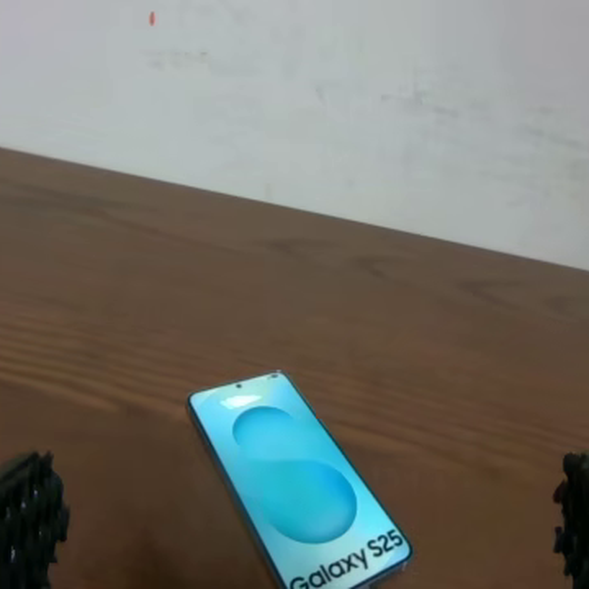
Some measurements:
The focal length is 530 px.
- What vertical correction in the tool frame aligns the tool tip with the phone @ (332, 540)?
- 15.0 cm down
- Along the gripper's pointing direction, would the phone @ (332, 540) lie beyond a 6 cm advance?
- yes
